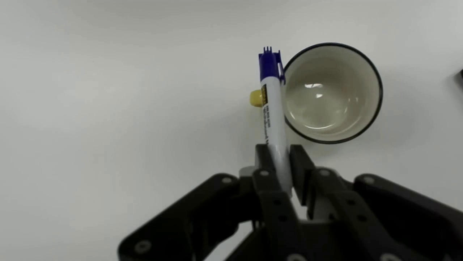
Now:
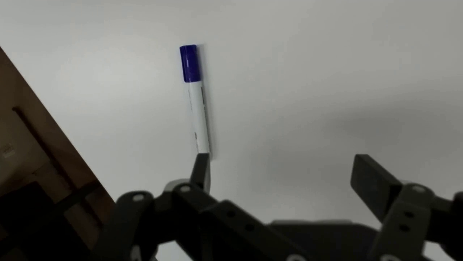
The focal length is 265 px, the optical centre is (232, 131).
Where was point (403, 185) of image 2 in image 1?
on the gripper
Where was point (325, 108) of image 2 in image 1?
[133, 164]
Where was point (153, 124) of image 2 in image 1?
[20, 146]
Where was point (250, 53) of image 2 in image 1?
[96, 115]
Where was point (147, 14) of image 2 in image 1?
[39, 72]
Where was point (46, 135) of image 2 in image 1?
out of view
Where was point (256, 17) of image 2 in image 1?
[104, 94]
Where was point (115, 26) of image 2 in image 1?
[16, 73]
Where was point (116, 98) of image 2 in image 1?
[0, 120]
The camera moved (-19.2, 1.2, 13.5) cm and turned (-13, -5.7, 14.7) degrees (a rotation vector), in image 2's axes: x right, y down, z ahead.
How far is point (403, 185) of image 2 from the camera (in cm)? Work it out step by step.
Match in image 1: it moves with the camera, so can't triangulate
Depth: about 12.1 cm
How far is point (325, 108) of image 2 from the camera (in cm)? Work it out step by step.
Match in image 1: (133, 164)
Lens distortion: small
Without the rotation = (133, 164) rotated by (13, 5.7, -14.7) degrees = (166, 124)
Shift in x = 166 - 325 = -159 px
Pixels from centre = 166 - 232 = -66 px
Depth = (focal length * move right - pixels from centre * move ahead) / shift = (265 * (-19.2) - (-66) * 13.5) / (-159) = (-5088 - (-891)) / (-159) = -4197 / (-159) = 26.4 cm
